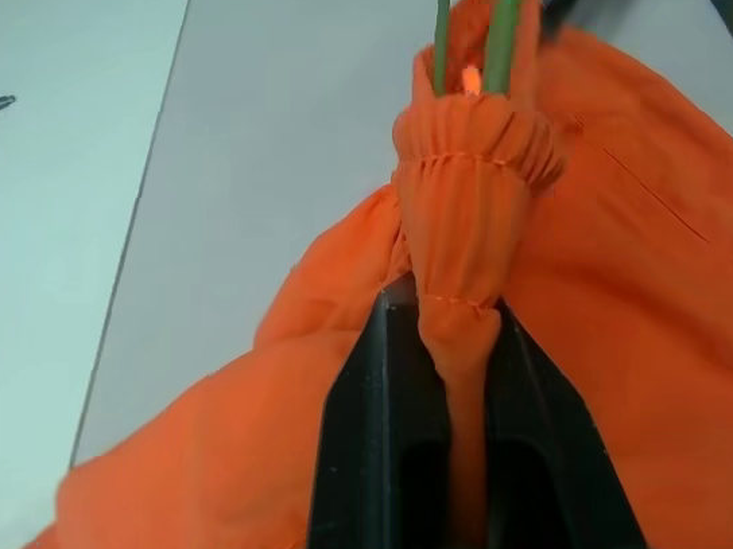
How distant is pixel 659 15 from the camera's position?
304 mm

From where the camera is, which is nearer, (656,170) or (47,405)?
(656,170)

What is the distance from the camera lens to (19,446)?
0.294 m

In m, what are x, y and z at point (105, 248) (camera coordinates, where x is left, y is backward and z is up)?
(0.170, -0.350, 0.017)

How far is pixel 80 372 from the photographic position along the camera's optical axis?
1.005ft

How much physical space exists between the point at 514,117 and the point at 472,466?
0.044 m

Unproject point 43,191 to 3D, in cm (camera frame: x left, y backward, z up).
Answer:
(24.2, -40.1, 6.2)

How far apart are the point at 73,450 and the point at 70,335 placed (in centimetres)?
7.3

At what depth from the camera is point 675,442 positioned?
166mm

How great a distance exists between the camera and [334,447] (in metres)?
0.061

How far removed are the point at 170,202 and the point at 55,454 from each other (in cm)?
16.2

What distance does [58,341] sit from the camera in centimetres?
32.3

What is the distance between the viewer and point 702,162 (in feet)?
0.702

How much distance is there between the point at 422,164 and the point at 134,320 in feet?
0.926

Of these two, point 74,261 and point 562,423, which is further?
point 74,261

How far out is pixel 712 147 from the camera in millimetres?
215

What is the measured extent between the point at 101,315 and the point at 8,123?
25.9 centimetres

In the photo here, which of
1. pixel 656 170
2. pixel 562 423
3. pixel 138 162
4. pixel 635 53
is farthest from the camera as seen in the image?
pixel 138 162

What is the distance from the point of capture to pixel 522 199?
0.224ft

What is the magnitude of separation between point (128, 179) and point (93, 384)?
0.497ft

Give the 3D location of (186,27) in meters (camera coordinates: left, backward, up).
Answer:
(0.154, -0.453, 0.213)

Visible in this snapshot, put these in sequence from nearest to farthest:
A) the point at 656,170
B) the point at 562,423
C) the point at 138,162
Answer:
the point at 562,423
the point at 656,170
the point at 138,162

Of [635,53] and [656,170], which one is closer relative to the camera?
[656,170]
